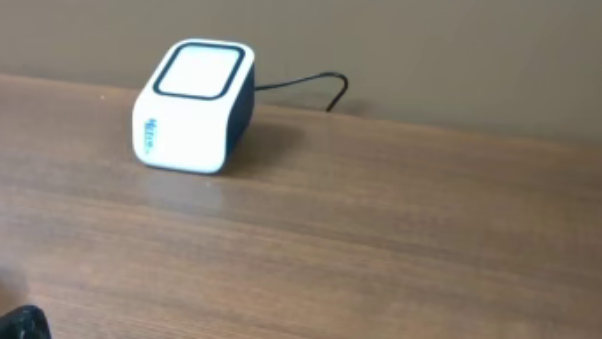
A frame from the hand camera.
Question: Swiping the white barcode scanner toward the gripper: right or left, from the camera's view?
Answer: right

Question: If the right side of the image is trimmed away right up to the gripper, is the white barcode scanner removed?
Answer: no

